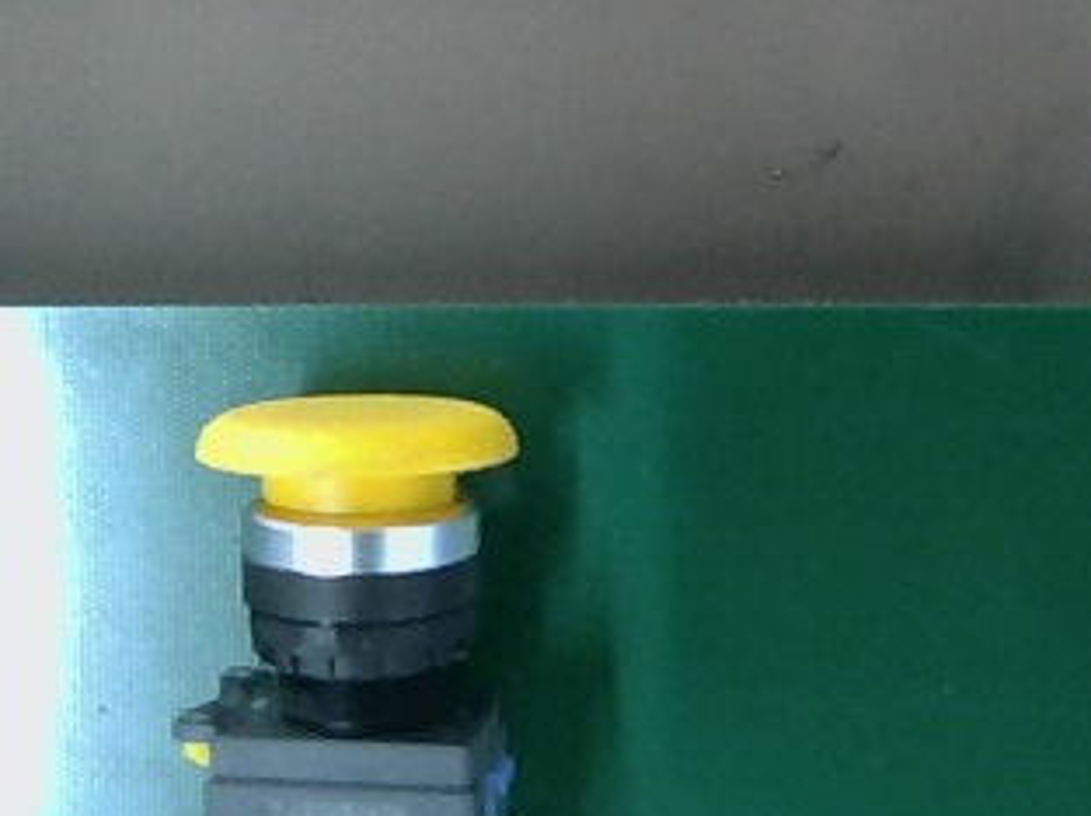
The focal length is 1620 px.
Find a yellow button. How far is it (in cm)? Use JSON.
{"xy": [357, 462], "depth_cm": 20.8}
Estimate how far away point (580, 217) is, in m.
0.29
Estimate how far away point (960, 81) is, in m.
0.29
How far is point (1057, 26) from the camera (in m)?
0.29
